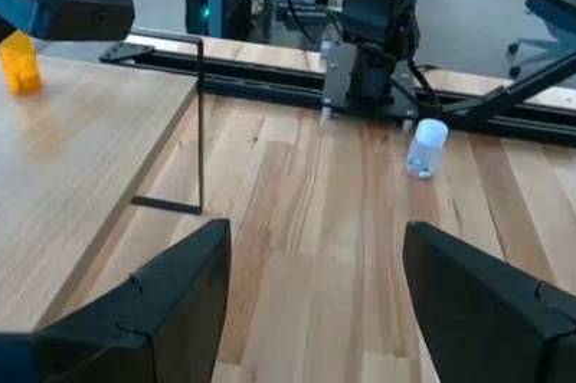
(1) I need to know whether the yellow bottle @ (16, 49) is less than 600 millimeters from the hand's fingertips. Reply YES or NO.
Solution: YES
